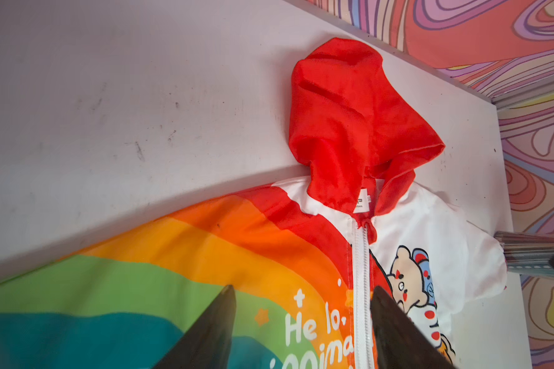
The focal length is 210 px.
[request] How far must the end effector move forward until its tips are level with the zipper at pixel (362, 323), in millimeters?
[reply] The forward offset of the zipper at pixel (362, 323) from the gripper's fingertips along the gripper's axis is 103 millimeters.
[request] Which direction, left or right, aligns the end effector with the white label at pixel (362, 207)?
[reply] Horizontally, the white label at pixel (362, 207) is offset from the gripper to the right.
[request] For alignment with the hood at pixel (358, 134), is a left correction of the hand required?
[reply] No.
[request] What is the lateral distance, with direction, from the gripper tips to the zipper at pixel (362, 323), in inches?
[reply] The left/right gap between the gripper fingers and the zipper at pixel (362, 323) measures 3 inches right.
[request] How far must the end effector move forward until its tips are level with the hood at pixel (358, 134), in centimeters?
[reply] Looking down the gripper's axis, the fingertips are behind the hood at pixel (358, 134) by 17 centimeters.
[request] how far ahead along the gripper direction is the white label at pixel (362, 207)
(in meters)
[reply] Depth-wise, along the approach, the white label at pixel (362, 207) lies in front of the fingers by 0.18 meters.
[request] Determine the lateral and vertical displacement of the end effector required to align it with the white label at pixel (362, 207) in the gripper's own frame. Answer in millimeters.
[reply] The in-plane displacement from the gripper axis to the white label at pixel (362, 207) amounts to 89 millimeters right and 78 millimeters down.
